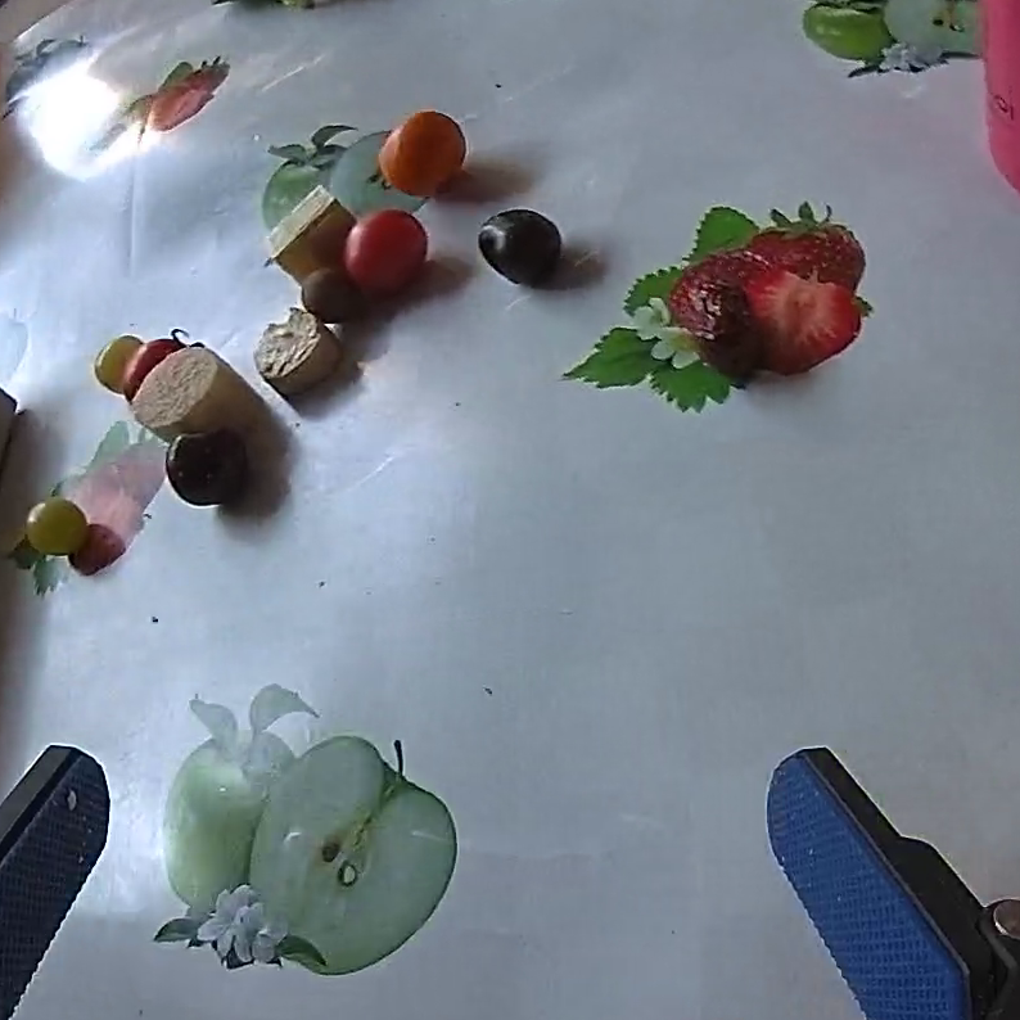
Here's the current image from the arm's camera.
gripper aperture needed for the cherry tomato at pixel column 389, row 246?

0.030 metres

